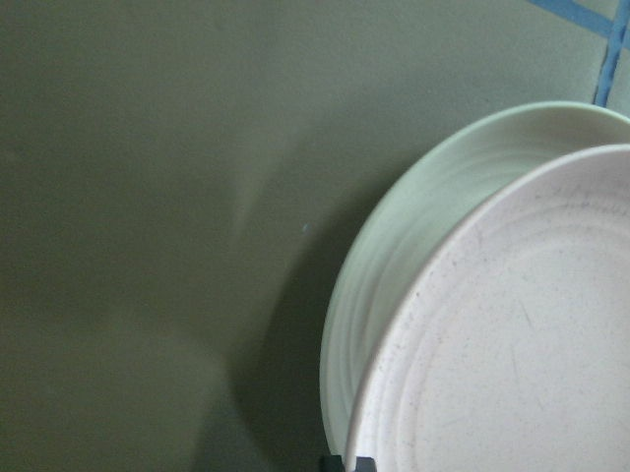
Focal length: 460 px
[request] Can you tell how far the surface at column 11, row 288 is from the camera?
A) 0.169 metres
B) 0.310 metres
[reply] A
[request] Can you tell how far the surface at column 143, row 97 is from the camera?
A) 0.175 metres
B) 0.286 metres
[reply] A
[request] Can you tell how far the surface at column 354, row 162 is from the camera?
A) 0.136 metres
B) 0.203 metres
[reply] B
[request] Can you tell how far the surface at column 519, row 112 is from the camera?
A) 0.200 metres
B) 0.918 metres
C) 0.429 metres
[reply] A
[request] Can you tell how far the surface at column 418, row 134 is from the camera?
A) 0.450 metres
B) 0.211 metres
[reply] B
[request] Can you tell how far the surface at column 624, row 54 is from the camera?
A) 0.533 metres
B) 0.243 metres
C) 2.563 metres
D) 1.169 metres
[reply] B
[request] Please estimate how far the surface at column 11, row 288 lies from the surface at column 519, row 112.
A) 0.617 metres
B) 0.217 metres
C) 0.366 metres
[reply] B
